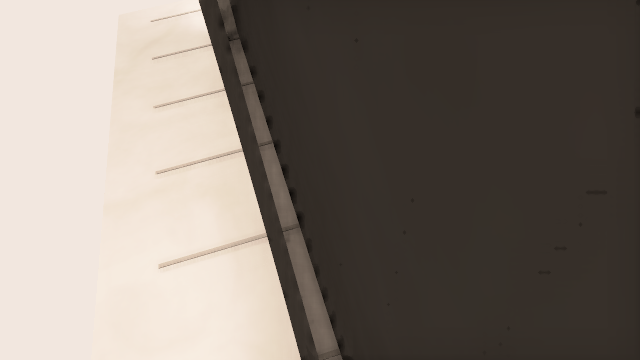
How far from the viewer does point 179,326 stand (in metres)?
1.272

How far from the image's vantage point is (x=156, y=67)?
2.261m

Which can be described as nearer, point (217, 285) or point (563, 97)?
point (563, 97)

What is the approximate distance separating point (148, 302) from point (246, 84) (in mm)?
1122

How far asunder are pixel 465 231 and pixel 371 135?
97mm

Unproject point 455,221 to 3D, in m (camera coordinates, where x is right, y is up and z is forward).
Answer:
(0.048, -0.015, 0.153)

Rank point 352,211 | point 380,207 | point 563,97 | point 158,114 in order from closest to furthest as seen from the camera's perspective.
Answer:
1. point 563,97
2. point 380,207
3. point 352,211
4. point 158,114

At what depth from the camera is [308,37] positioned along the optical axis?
1.093 ft

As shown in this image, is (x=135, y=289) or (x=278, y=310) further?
(x=135, y=289)

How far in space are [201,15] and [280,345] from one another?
2.109m

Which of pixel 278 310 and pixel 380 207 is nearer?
pixel 380 207

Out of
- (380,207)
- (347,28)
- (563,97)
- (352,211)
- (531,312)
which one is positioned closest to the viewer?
(563,97)

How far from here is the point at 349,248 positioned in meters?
0.435

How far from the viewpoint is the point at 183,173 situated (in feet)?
5.594

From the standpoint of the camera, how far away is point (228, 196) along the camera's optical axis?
1599 mm

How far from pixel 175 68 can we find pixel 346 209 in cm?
209.2

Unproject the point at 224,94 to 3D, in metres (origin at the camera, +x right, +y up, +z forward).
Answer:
(-0.449, 0.402, 2.036)

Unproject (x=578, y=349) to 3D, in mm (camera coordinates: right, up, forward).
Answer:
(61, -40, 102)

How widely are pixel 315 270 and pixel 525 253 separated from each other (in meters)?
1.165

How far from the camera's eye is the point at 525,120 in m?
0.098

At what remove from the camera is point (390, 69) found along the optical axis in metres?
0.175

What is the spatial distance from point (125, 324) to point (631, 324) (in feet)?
4.688

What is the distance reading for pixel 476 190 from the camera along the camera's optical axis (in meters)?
0.131
